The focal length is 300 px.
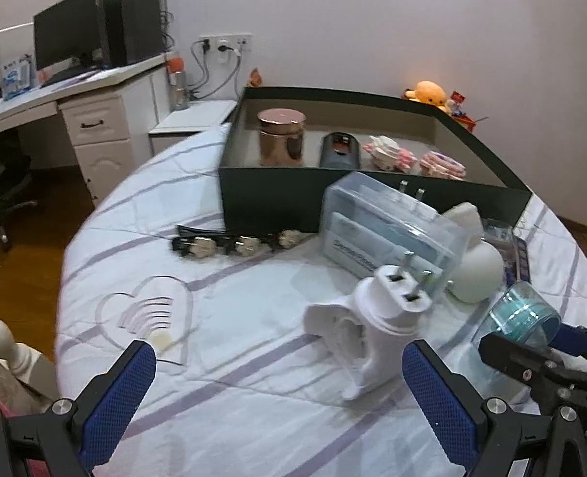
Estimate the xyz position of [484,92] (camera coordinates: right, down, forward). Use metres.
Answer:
(1.015, -0.778, 1.202)

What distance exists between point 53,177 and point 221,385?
7.651ft

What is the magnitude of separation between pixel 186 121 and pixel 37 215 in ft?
3.81

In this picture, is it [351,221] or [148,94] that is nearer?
[351,221]

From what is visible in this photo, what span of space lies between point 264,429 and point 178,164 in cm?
27.1

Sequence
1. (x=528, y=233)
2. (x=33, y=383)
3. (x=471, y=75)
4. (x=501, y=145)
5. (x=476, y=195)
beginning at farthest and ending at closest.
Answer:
(x=501, y=145) > (x=471, y=75) > (x=33, y=383) > (x=528, y=233) > (x=476, y=195)

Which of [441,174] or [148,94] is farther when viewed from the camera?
[148,94]

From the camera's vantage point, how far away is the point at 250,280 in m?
0.19

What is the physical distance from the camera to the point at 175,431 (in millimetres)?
114

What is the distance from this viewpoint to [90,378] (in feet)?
0.42

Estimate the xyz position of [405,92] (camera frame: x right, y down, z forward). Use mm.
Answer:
(558, -723, 1284)

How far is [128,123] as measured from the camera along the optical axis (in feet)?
3.04

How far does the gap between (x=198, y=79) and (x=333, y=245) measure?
56.15 inches

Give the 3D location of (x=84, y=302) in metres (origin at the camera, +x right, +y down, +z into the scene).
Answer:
(-0.140, 0.041, 0.163)

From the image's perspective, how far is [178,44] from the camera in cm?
115.9

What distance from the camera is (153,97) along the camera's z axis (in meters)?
1.07

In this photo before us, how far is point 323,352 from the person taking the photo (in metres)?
0.15

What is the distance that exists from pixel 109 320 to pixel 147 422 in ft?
0.24

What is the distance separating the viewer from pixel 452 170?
28.3 centimetres

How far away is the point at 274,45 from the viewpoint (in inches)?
46.39

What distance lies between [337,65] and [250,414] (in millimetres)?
1441

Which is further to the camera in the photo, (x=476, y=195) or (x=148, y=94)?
(x=148, y=94)

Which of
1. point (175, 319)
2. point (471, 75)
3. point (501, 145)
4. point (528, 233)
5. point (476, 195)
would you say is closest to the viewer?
point (175, 319)
